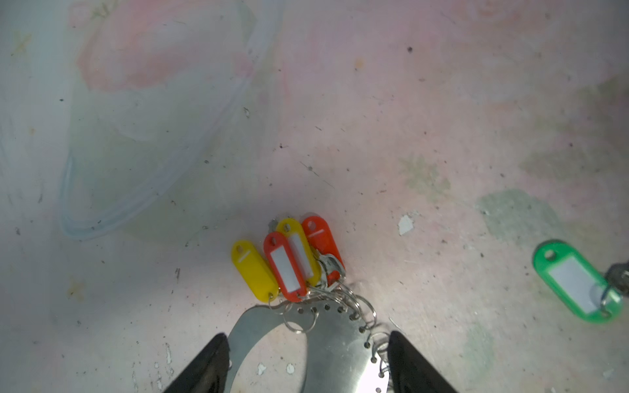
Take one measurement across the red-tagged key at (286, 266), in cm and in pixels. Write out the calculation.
True span: about 1.9 cm
Opposite edges: (273, 272), (296, 262)
Apparent span = sqrt((296 - 273)^2 + (272 - 262)^2) = 25 px
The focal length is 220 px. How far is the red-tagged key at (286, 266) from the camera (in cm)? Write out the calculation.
Depth = focal length * true span / apparent span = 220 * 1.9 / 25 = 16.7 cm
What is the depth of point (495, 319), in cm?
13.9
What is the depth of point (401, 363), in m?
0.08
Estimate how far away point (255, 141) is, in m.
0.17
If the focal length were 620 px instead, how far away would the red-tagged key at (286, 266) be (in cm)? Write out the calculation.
Depth = focal length * true span / apparent span = 620 * 1.9 / 25 = 47.1 cm
